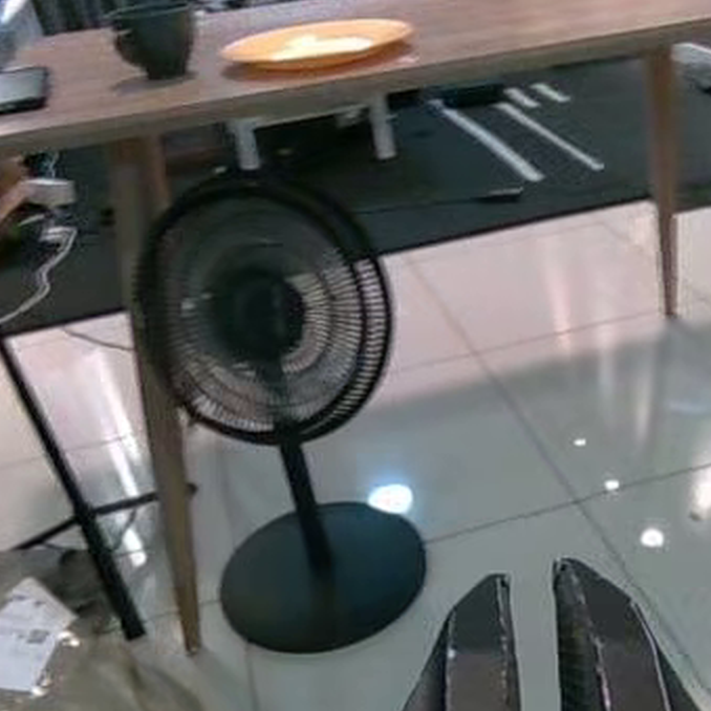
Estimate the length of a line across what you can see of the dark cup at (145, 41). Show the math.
Real size ~ 7.6 cm
Endpoints: (116, 41), (194, 41)
Size in the image = 194 - 116 = 78 px
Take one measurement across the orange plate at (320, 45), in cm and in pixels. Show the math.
Real size ~ 19.0 cm
Endpoints: (225, 57), (409, 34)
Size in the image = sqrt((409 - 225)**2 + (57 - 34)**2) = 185 px
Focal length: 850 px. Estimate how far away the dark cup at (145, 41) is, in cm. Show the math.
Distance = focal length * real size / size in the image = 850 * 7.6 / 78 = 82.8 cm
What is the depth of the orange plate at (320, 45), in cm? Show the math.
Distance = focal length * real size / size in the image = 850 * 19.0 / 185 = 87.3 cm
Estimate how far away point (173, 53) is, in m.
0.87
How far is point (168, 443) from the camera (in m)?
0.99
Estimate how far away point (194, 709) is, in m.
0.69
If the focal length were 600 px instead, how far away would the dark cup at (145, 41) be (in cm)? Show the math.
Distance = focal length * real size / size in the image = 600 * 7.6 / 78 = 58.5 cm
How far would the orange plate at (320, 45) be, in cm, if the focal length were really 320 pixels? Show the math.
Distance = focal length * real size / size in the image = 320 * 19.0 / 185 = 32.9 cm
